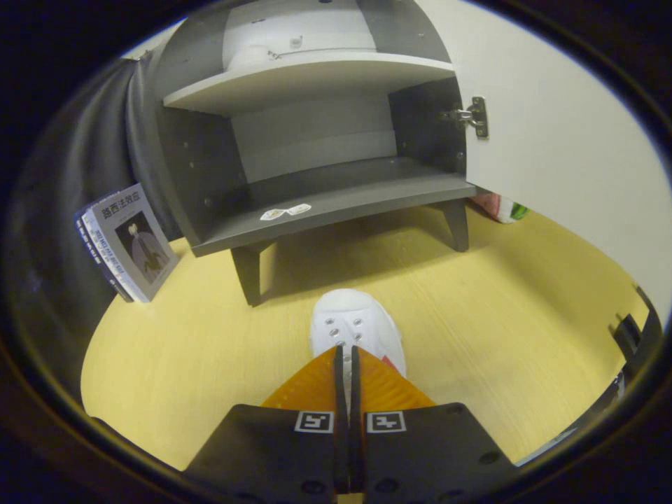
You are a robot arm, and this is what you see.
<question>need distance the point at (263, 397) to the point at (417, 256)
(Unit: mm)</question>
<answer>Best guess: 295 mm.</answer>
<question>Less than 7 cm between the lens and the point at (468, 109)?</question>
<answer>nope</answer>
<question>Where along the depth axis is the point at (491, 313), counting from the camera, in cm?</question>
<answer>21.6 cm, roughly.</answer>
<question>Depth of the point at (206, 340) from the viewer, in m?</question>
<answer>Approximately 0.256 m.</answer>
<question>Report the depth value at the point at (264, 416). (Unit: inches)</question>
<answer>It's 2.3 in away.</answer>
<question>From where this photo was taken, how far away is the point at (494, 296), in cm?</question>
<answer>Estimated at 23.6 cm.</answer>
